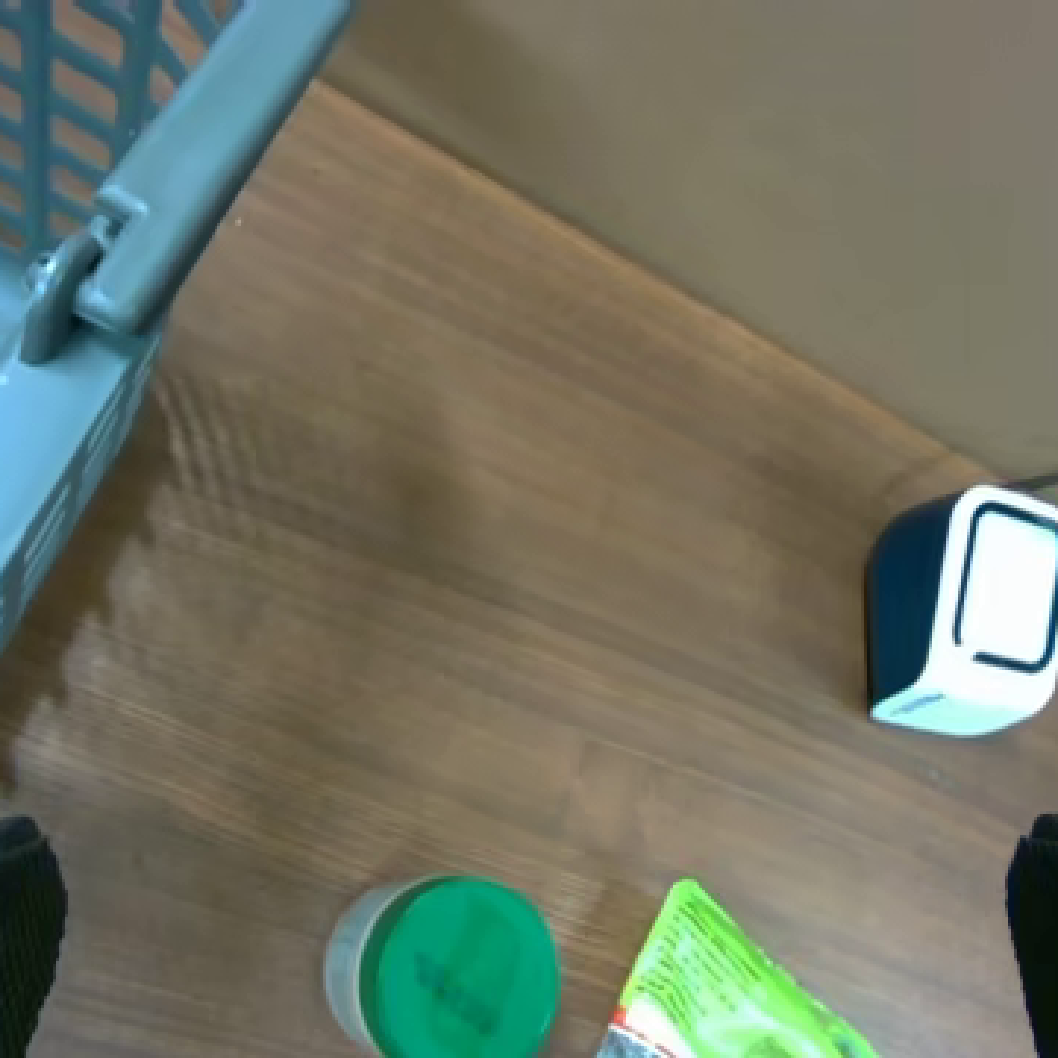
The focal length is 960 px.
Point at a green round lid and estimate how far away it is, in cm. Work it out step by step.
Position in the image: (462, 983)
Opposite edges: (362, 968), (556, 968)
Size in the image = 556 - 362 = 194 px
Real size ~ 6.7 cm
Depth = focal length * real size / size in the image = 960 * 6.7 / 194 = 33.2 cm
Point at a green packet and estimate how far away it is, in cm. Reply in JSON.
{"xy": [709, 1003], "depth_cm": 41.4}
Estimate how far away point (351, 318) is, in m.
0.483
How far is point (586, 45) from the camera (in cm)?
45.8
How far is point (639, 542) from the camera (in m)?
0.506
